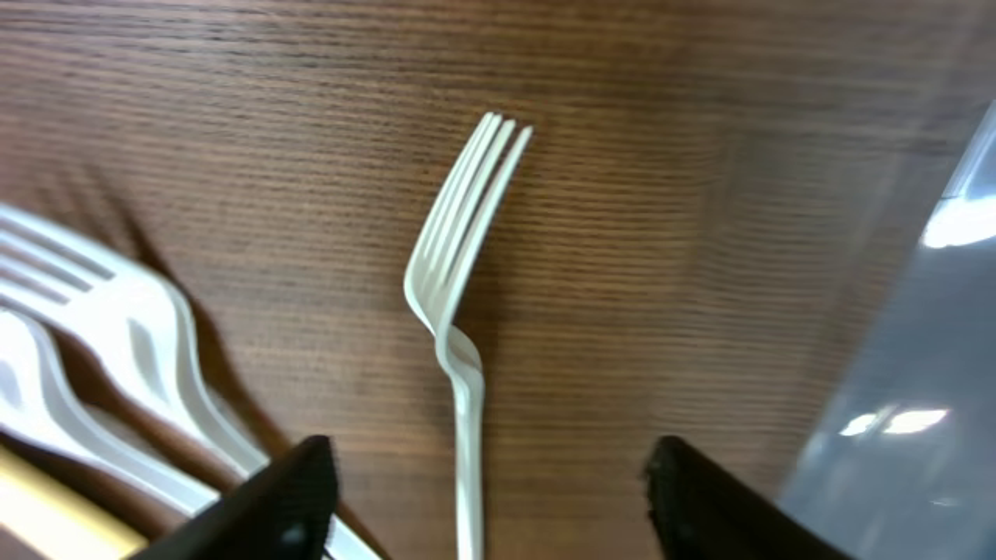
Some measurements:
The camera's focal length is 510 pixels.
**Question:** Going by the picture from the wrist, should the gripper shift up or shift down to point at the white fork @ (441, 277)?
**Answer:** up

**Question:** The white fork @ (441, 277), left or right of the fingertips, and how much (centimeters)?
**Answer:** 1.2 left

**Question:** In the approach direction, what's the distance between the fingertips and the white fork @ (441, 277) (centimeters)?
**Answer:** 3.4

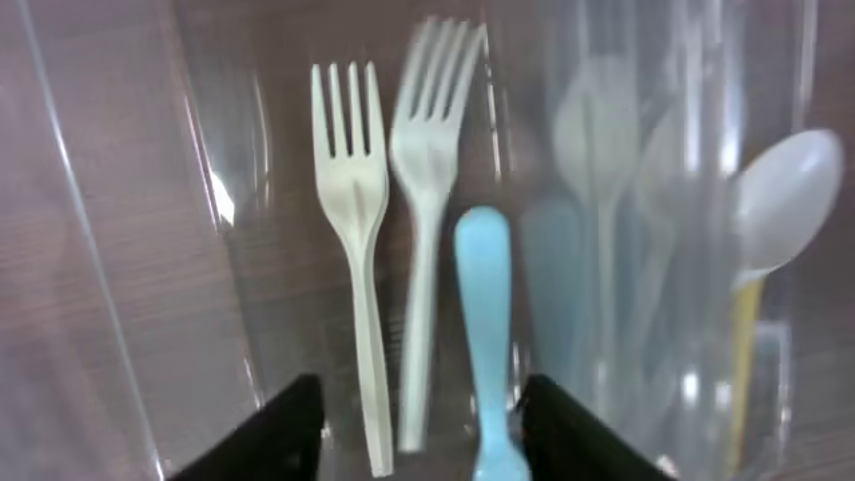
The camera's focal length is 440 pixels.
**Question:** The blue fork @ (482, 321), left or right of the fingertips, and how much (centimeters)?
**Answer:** 2.4 right

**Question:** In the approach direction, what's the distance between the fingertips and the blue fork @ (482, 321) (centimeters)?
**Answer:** 7.7

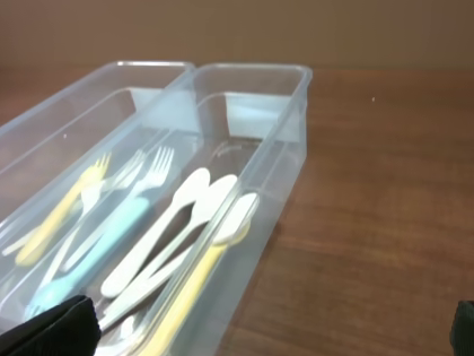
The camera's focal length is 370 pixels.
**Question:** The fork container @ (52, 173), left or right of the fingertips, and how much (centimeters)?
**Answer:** 24.8 left

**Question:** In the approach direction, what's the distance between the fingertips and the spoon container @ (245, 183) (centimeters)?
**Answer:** 15.4

